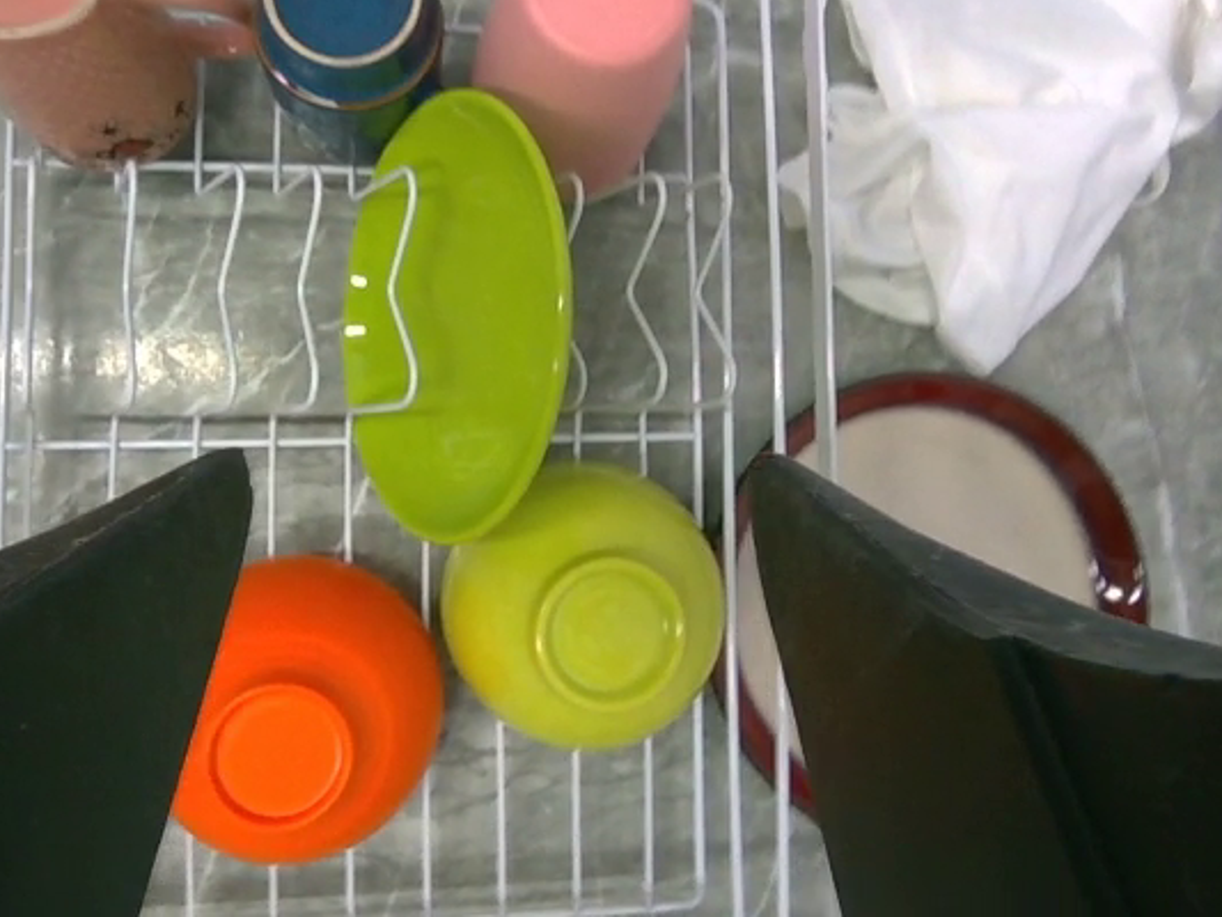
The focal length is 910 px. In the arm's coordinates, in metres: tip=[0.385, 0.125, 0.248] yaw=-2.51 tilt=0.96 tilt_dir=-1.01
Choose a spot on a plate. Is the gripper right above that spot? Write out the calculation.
Plate: at (450, 459)
Spot straight below the gripper: (469, 454)
Error right in the picture ≈ -0.006 m
Error up in the picture ≈ -0.002 m
Picture right, in the arm's axes = (cos(yaw), sin(yaw)) = (cos(-2.51), sin(-2.51)) = (-0.807, -0.590)
Picture up, in the arm's axes = (-sin(yaw), cos(yaw)) = (0.590, -0.807)
Move = error right × picture right + error up × picture up = -0.006 × (-0.807, -0.590) + (-0.002) × (0.590, -0.807) = (0.004, 0.005) m
New position = tip + move = (0.385, 0.125) + (0.004, 0.005) = (0.389, 0.130) m
Distance to move = √(0.004² + 0.005²) = 0.006 m
Lined up (within 0.02 m)? 0.006 < 0.02, so yes
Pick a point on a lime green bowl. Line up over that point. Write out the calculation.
Lime green bowl: at (583, 608)
Spot straight below the gripper: (469, 454)
Error right in the picture ≈ 0.039 m
Error up in the picture ≈ -0.052 m
Picture right, in the arm's axes = (cos(yaw), sin(yaw)) = (cos(-2.51), sin(-2.51)) = (-0.807, -0.590)
Picture up, in the arm's axes = (-sin(yaw), cos(yaw)) = (0.590, -0.807)
Move = error right × picture right + error up × picture up = 0.039 × (-0.807, -0.590) + (-0.052) × (0.590, -0.807) = (-0.062, 0.019) m
New position = tip + move = (0.385, 0.125) + (-0.062, 0.019) = (0.323, 0.144) m
Distance to move = √((-0.062)² + 0.019²) = 0.065 m
Lined up before moving (within 0.02 m)? 0.065 ≥ 0.02, so no
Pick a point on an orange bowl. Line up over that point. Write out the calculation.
Orange bowl: at (317, 727)
Spot straight below the gripper: (469, 454)
Error right in the picture ≈ -0.050 m
Error up in the picture ≈ -0.090 m
Picture right, in the arm's axes = (cos(yaw), sin(yaw)) = (cos(-2.51), sin(-2.51)) = (-0.807, -0.590)
Picture up, in the arm's axes = (-sin(yaw), cos(yaw)) = (0.590, -0.807)
Move = error right × picture right + error up × picture up = -0.050 × (-0.807, -0.590) + (-0.090) × (0.590, -0.807) = (-0.013, 0.102) m
New position = tip + move = (0.385, 0.125) + (-0.013, 0.102) = (0.372, 0.227) m
Distance to move = √((-0.013)² + 0.102²) = 0.103 m
Lined up before moving (within 0.02 m)? 0.103 ≥ 0.02, so no
